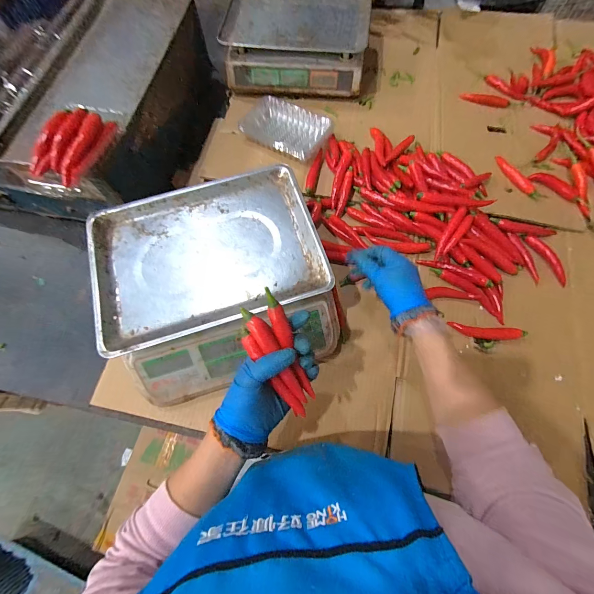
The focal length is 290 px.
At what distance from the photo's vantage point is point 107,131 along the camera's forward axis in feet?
1.49

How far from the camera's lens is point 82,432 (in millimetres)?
1222

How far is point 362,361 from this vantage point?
1.622 feet

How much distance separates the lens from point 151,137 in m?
0.55

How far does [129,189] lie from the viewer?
1.701 ft

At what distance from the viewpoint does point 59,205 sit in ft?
1.86

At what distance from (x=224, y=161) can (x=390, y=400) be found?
1.929 feet

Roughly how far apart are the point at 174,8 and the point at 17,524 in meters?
1.70

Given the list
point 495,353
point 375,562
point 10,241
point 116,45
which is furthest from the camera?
point 10,241

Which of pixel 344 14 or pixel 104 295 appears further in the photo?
pixel 344 14

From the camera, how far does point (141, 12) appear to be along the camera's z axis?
1.917 ft

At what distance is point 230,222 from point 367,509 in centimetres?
41.2

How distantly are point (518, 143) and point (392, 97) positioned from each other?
0.30 metres

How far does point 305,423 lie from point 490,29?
1051 mm

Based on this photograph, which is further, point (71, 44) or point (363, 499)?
point (71, 44)

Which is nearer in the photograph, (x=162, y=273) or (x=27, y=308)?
(x=162, y=273)

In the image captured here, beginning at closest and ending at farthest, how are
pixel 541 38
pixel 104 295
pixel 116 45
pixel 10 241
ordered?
pixel 104 295 → pixel 116 45 → pixel 10 241 → pixel 541 38

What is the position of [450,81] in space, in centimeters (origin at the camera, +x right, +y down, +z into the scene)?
(37.0, -52.1, 71.0)

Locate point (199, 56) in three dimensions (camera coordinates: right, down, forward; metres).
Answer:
(-0.214, -0.529, 0.646)

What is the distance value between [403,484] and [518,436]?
162 millimetres

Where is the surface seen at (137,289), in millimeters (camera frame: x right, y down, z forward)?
(-239, -11, 440)

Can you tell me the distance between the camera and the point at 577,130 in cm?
63.2

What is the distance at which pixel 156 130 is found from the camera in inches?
21.85
